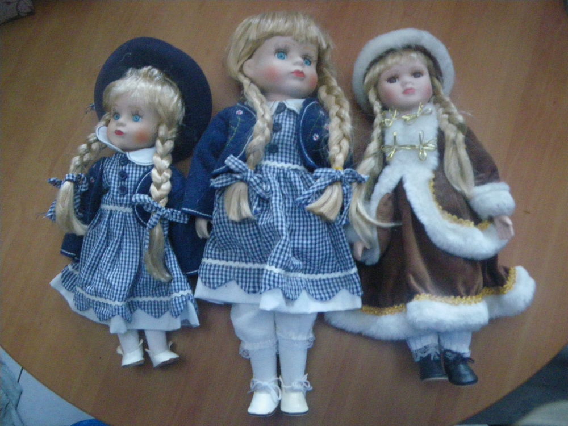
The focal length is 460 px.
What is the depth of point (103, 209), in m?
0.44
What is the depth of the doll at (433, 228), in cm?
45.7
